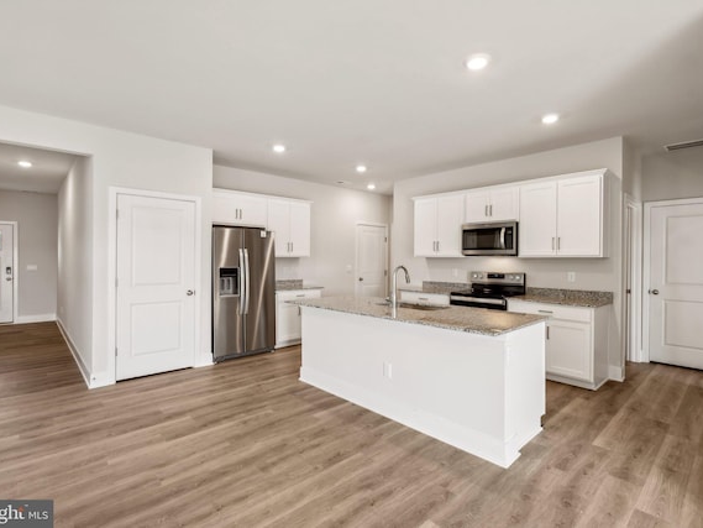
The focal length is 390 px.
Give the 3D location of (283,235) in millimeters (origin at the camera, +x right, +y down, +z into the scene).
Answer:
(-991, -417, 5764)

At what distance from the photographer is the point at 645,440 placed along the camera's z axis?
8.90 ft

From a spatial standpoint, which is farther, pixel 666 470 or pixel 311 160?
pixel 311 160

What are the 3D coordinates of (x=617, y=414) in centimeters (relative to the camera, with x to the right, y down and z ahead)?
(220, 125, 317)

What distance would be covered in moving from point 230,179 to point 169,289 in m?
1.91

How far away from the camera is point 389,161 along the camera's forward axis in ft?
16.7

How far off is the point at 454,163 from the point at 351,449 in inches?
152

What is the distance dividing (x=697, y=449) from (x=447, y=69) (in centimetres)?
309

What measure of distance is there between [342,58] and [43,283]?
8406 millimetres

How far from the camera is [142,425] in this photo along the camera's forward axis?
3067mm

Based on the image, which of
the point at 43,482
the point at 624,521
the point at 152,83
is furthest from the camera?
the point at 152,83

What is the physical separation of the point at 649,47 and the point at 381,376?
114 inches

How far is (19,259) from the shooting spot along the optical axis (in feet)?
25.5

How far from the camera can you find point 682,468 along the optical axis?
2352mm

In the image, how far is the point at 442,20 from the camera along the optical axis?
2.12 m

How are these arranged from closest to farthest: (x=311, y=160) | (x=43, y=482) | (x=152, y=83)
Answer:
(x=43, y=482), (x=152, y=83), (x=311, y=160)

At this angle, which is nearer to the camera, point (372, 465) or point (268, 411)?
point (372, 465)

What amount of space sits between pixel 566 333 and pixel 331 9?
3.58m

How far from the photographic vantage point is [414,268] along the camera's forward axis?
20.0 feet

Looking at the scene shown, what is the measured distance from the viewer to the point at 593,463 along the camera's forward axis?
243cm

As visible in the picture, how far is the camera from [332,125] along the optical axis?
12.5 ft

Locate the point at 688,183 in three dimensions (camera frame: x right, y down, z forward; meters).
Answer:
(3.89, -0.93, 4.39)

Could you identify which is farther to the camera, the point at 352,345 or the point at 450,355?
the point at 352,345
